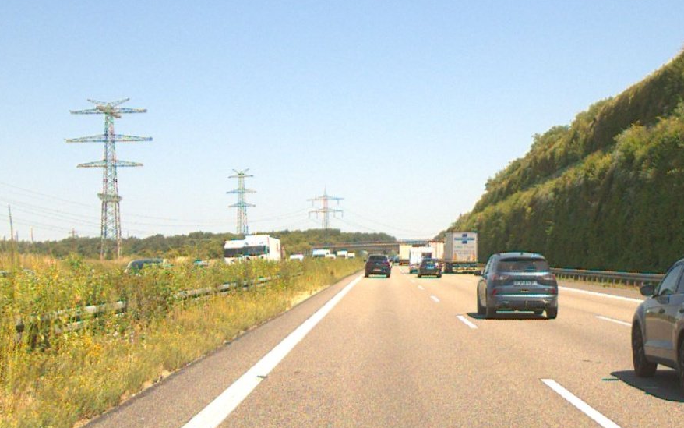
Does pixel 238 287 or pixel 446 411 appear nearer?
pixel 446 411

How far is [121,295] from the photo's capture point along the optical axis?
63.7 feet

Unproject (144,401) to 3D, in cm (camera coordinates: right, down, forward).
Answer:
(-214, 193, 1369)

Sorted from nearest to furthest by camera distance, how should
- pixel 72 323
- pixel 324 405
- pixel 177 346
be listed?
pixel 324 405 → pixel 72 323 → pixel 177 346

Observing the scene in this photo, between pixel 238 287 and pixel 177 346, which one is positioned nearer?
pixel 177 346

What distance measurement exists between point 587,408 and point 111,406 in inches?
190

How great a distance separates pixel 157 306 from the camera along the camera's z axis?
2204cm

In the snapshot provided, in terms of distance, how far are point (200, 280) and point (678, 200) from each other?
1837 inches

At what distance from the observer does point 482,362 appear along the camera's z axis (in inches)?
724

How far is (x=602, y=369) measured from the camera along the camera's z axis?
17.3 metres

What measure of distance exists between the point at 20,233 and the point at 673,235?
5975 cm

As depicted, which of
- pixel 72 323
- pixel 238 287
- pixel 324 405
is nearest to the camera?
pixel 324 405

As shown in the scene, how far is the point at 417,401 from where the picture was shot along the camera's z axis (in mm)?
13530

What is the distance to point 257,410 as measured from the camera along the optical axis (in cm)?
1268

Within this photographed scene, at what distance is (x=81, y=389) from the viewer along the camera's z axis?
12.1m

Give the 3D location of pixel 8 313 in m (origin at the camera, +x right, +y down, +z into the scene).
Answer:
(-3.28, 0.93, 12.53)

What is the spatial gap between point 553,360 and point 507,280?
463 inches

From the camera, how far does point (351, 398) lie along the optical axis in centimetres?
1376

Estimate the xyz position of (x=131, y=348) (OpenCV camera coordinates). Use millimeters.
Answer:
(-2745, 1669, 16555)

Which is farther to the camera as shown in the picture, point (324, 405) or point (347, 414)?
point (324, 405)

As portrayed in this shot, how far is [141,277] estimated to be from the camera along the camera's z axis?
22591 millimetres

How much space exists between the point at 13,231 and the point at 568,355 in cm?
915

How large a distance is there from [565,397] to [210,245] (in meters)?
16.3
